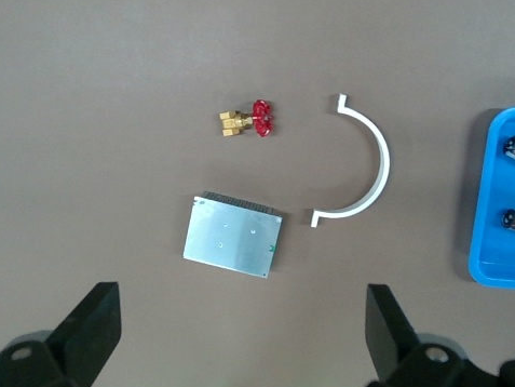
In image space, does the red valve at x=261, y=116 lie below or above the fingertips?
above
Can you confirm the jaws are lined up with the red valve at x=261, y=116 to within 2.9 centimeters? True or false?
false
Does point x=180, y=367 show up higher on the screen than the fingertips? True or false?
false
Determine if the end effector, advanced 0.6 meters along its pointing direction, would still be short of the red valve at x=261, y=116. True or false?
false
